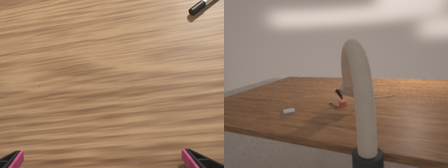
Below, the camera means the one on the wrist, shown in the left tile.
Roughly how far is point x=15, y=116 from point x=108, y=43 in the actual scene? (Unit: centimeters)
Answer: 10.2 centimeters.
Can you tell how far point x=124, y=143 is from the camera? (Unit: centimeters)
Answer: 18.1 centimeters.
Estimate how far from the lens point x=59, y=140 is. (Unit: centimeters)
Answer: 19.0 centimeters.
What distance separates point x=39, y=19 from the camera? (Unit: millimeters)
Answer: 254 millimeters.
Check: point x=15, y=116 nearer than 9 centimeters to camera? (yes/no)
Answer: No.
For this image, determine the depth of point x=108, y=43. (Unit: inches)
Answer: 8.8 inches.
